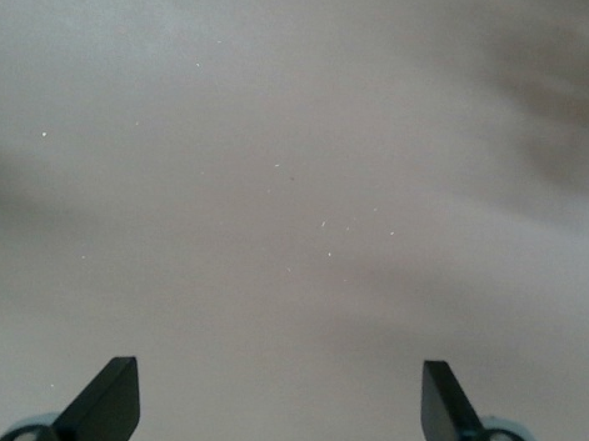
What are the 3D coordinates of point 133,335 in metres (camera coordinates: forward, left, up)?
(0.600, 0.194, -0.138)

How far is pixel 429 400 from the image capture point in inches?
5.52

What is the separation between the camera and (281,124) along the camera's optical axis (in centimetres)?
54.4

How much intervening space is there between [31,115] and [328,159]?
13.31 inches

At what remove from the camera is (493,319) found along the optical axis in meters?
0.58

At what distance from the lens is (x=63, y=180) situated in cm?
56.4

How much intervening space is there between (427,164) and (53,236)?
0.44m

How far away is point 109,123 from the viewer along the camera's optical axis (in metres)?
0.55

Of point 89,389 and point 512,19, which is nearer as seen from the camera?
point 89,389

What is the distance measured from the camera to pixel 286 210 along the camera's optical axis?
0.56 metres

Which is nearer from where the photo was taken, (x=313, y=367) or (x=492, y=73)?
(x=492, y=73)

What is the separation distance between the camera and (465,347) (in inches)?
23.30

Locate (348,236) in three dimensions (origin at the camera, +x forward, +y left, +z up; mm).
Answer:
(568, -63, -19)

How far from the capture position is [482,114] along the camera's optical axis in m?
0.54

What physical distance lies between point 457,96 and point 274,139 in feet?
0.70

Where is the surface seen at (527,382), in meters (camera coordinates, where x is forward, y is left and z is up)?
(0.599, -0.291, -0.203)

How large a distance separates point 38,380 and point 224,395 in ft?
0.75

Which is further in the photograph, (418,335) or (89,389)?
(418,335)

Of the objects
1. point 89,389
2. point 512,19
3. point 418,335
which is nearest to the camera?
point 89,389

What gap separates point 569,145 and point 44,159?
60.4cm

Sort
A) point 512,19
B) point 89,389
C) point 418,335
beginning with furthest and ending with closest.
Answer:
1. point 418,335
2. point 512,19
3. point 89,389

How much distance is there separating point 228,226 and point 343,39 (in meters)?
0.25

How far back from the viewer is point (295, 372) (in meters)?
0.60
